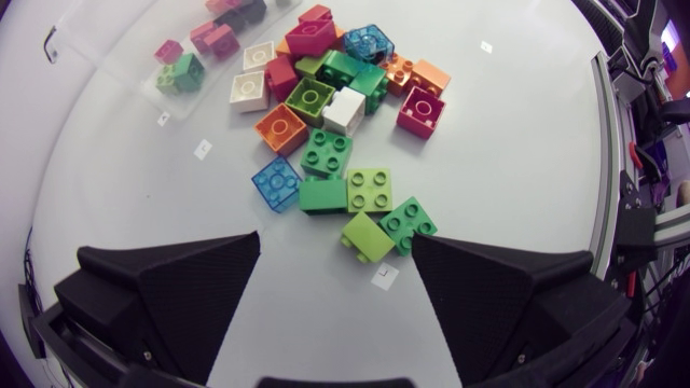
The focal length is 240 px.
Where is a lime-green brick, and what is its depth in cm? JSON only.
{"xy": [364, 236], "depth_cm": 15.1}
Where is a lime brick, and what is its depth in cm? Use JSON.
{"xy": [370, 192], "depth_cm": 17.1}
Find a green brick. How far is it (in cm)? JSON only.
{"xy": [329, 146], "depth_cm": 18.3}
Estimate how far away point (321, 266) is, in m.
0.18
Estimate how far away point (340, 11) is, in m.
0.25
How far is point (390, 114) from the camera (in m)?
0.21
